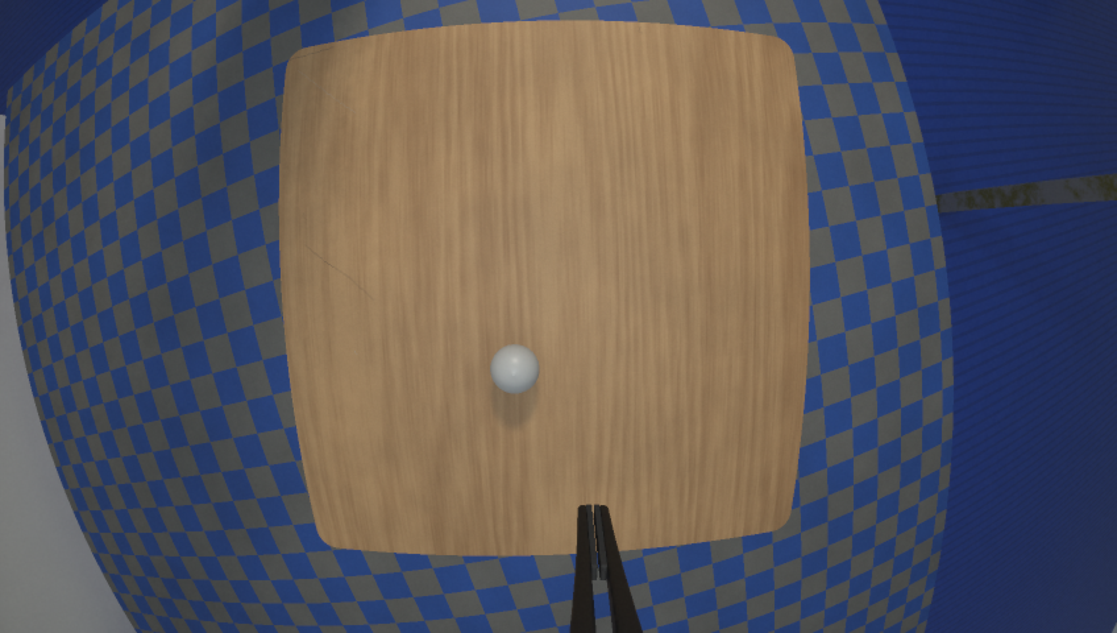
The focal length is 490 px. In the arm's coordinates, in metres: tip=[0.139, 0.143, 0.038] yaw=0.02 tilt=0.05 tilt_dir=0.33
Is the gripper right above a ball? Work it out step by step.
Ball: at (514, 368)
Where the gripper would land: (570, 401)
Gap right in the image ≈ -0.029 m
Gap up in the image ≈ 0.023 m
Image right, in the arm's axes = (cos(yaw), sin(yaw)) = (cos(0.02), sin(0.02)) = (1.000, 0.020)
Image up, in the arm's axes = (-sin(yaw), cos(yaw)) = (-0.020, 1.000)
Move = gap right * image right + gap up * image up = -0.029 * (1.000, 0.020) + 0.023 * (-0.020, 1.000) = (-0.029, 0.022) m
Target = tip + move = (0.139, 0.143) + (-0.029, 0.022) = (0.110, 0.165) m
Distance to move = sqrt((-0.029)^2 + 0.022^2) = 0.036 m
Lined up (within 0.02 m)? 0.036 >= 0.02, so no
